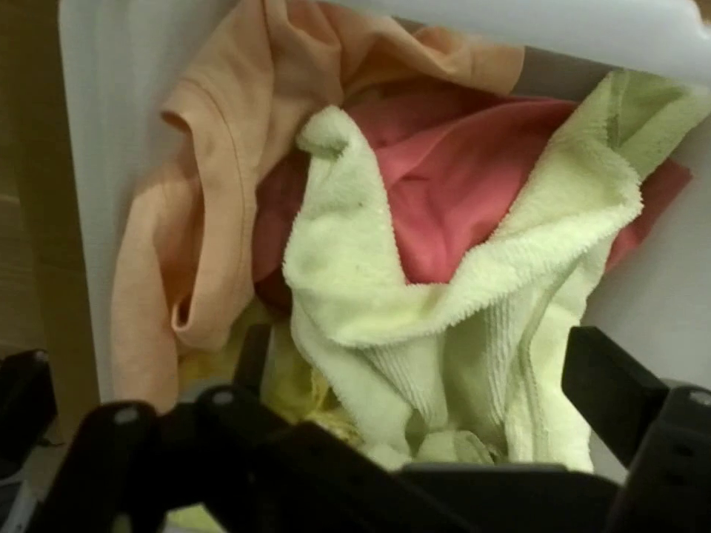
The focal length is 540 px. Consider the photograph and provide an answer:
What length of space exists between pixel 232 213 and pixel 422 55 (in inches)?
3.70

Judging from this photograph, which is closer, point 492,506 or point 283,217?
point 492,506

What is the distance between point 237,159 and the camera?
20.6 cm

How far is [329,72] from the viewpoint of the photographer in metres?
0.22

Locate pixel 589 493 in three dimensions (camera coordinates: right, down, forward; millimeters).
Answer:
(38, 37, 92)

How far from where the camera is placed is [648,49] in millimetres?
146

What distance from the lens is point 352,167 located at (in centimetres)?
20.7

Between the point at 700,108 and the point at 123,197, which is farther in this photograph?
the point at 700,108

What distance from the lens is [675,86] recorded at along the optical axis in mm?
229

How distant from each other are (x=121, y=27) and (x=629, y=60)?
0.491 ft

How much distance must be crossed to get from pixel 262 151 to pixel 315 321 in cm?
7.1

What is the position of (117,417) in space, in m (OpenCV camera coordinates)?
(-0.046, 0.029, 0.102)

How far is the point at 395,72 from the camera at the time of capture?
229 mm

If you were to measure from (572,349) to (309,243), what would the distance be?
10.3 centimetres

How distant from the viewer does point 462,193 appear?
254 millimetres

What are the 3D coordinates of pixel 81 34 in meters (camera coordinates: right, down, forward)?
(-0.084, -0.072, 0.162)

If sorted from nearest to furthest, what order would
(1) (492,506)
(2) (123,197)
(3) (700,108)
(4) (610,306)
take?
(1) (492,506)
(2) (123,197)
(3) (700,108)
(4) (610,306)

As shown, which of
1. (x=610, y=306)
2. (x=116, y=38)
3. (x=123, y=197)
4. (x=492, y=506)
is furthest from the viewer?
(x=610, y=306)

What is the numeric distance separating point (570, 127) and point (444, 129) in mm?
53

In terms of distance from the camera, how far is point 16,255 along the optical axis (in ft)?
2.28

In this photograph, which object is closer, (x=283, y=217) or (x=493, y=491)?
(x=493, y=491)

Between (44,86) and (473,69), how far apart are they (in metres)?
0.22

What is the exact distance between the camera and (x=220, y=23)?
0.20m
